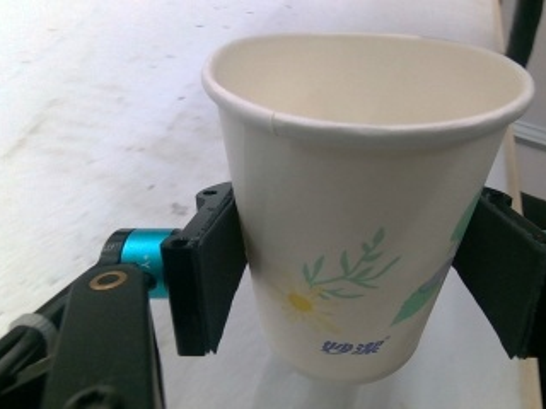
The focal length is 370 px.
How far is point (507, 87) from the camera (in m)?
0.07
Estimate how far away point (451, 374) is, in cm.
14.7
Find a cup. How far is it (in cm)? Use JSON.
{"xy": [306, 101], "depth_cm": 10.1}
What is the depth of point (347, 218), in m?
0.07
